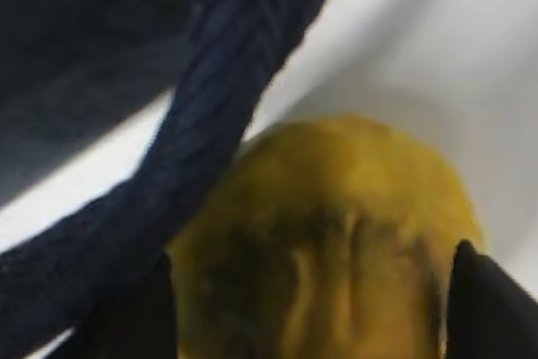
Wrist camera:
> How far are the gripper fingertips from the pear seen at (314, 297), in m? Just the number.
0.011
